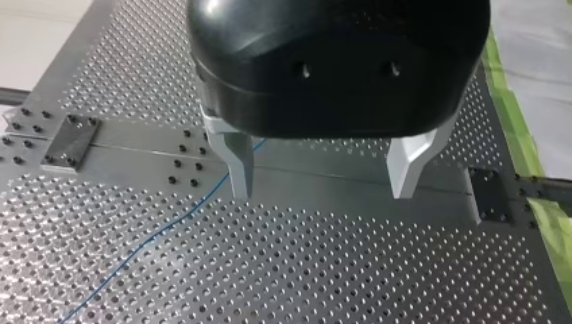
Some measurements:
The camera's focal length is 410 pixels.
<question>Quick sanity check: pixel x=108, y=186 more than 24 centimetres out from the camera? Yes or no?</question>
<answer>Yes</answer>
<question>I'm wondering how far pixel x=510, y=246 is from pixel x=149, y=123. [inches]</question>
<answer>About 22.1 inches</answer>
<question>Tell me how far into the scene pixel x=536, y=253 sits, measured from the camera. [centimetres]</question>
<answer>About 57.7 centimetres</answer>
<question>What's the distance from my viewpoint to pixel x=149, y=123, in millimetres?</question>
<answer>About 637 millimetres</answer>
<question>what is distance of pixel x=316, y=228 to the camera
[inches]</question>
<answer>About 22.0 inches</answer>
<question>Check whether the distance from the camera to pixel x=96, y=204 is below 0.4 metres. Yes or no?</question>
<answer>No</answer>
